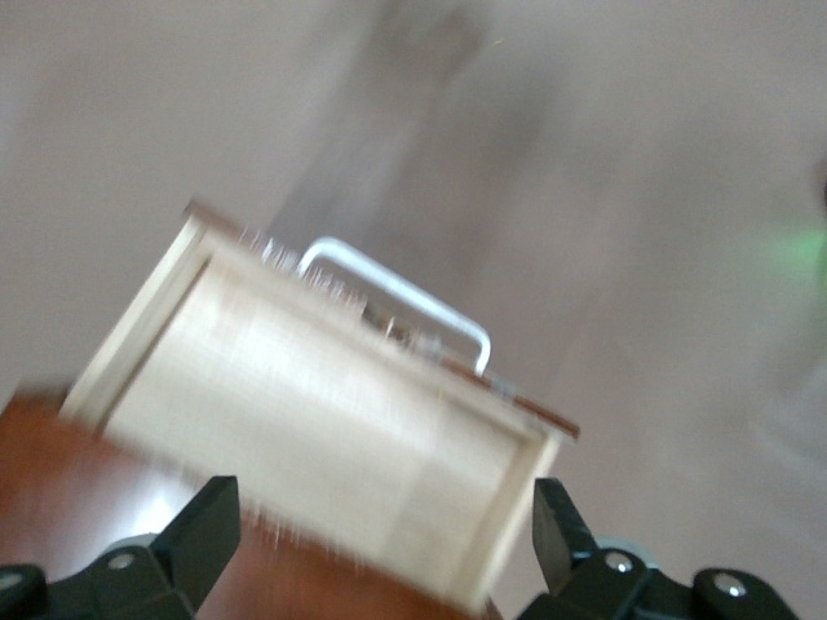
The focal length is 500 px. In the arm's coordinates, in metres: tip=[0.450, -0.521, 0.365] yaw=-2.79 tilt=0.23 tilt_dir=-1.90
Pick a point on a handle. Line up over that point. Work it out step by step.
Handle: at (328, 248)
Where the gripper would land: (362, 418)
Gap right in the picture: about -0.031 m
Gap up in the picture: about 0.167 m
Picture right, in the arm's axes = (cos(yaw), sin(yaw)) = (cos(-2.79), sin(-2.79)) = (-0.939, -0.344)
Picture up, in the arm's axes = (-sin(yaw), cos(yaw)) = (0.344, -0.939)
Move = gap right * picture right + gap up * picture up = -0.031 * (-0.939, -0.344) + 0.167 * (0.344, -0.939) = (0.087, -0.146) m
New position = tip + move = (0.450, -0.521) + (0.087, -0.146) = (0.537, -0.667) m
Length of the move = sqrt(0.087^2 + (-0.146)^2) = 0.170 m
Lined up before the move (within 0.02 m)? 0.170 >= 0.02, so no
